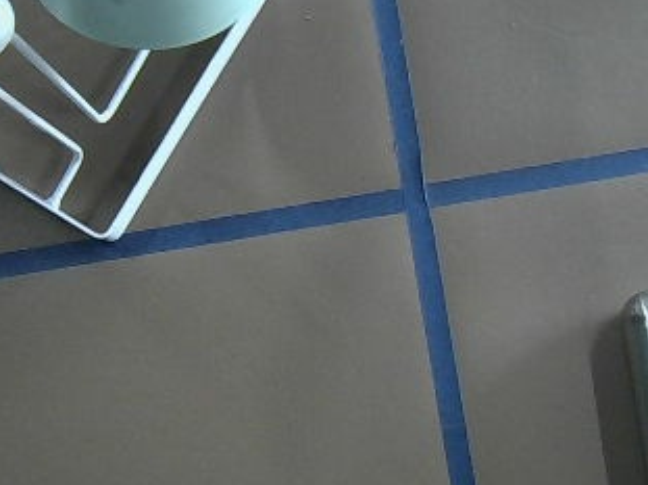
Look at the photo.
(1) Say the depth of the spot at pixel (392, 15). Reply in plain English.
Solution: The range from the camera to the spot at pixel (392, 15) is 398 millimetres.
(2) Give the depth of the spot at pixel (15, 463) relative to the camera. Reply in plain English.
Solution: Seen from the camera, the spot at pixel (15, 463) lies at a depth of 390 millimetres.
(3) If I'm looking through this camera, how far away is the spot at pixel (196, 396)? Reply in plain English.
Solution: In this image, the depth of the spot at pixel (196, 396) is roughly 388 millimetres.
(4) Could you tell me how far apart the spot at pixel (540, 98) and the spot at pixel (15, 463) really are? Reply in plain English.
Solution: Taking depth into account, the spot at pixel (540, 98) and the spot at pixel (15, 463) are 256 millimetres apart.
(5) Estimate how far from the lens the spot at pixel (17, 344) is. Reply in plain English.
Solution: The spot at pixel (17, 344) has a depth from the camera of 395 millimetres.
